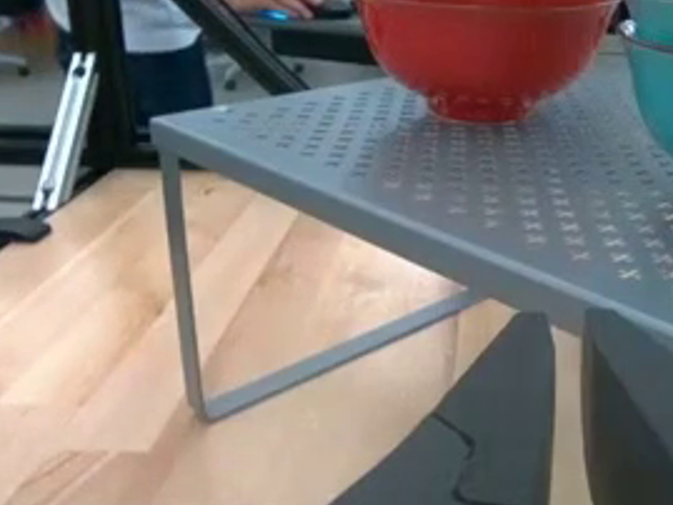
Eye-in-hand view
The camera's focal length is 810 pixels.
Question: Which is the more faraway one, pixel <273, 256> or pixel <571, 78>?
[A] pixel <273, 256>
[B] pixel <571, 78>
Answer: A

Question: which one closer to camera, pixel <594, 151> or pixel <71, 451>?
[A] pixel <71, 451>
[B] pixel <594, 151>
Answer: B

Question: Looking at this photo, what's the depth of pixel <594, 123>?
[A] 61.6 centimeters
[B] 34.7 centimeters
Answer: B

Question: Compute the depth of pixel <336, 461> in camera coordinates.
[A] 37.6 centimeters
[B] 18.7 centimeters
[C] 75.6 centimeters
[D] 9.3 centimeters
Answer: A

Question: What's the camera's distance to pixel <43, 66>?
[A] 158.5 centimeters
[B] 486.2 centimeters
[C] 277.6 centimeters
Answer: B

Question: How far is pixel <43, 66> to pixel <336, 461>?
[A] 1563.6 centimeters
[B] 490.1 centimeters
[C] 274.4 centimeters
[D] 875.4 centimeters
Answer: B

